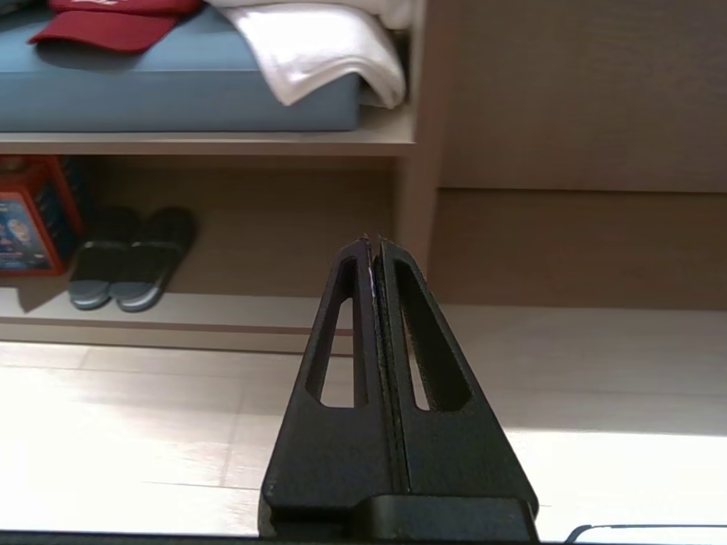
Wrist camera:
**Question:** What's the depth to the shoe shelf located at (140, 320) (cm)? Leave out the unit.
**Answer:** 88.0

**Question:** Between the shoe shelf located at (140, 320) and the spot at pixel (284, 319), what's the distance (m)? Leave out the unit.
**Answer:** 0.258

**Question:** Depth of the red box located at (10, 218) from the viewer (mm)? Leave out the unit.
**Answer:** 862

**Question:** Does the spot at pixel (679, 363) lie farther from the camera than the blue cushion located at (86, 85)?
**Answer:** yes

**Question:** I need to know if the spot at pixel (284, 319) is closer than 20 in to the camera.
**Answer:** no

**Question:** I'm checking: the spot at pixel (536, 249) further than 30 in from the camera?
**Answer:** yes

